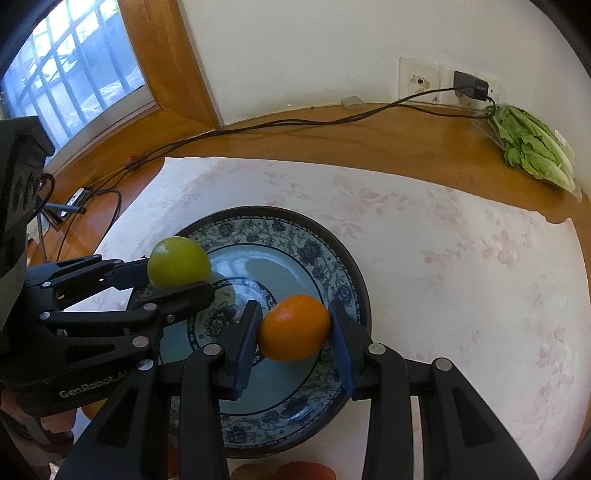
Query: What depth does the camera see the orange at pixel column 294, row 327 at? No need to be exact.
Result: In camera coordinates, the orange at pixel column 294, row 327 has a depth of 4 inches.
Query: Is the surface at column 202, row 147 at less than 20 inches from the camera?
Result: Yes
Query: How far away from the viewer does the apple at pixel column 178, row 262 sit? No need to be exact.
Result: From the look of it, the apple at pixel column 178, row 262 is 5 inches from the camera.
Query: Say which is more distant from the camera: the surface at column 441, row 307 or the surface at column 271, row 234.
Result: Of the two, the surface at column 441, row 307 and the surface at column 271, row 234, the farther is the surface at column 271, row 234.
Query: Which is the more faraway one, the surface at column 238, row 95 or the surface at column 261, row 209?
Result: Ranking the surface at column 238, row 95 and the surface at column 261, row 209 by depth, the farther comes out as the surface at column 238, row 95.
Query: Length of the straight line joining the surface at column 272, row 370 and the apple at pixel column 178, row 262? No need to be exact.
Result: The surface at column 272, row 370 and the apple at pixel column 178, row 262 sit about 3 inches from each other.
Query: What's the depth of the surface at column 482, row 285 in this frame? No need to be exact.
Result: The distance between the lens and the surface at column 482, row 285 is 5 inches.
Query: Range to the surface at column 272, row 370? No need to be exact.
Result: From the look of it, the surface at column 272, row 370 is 5 inches from the camera.
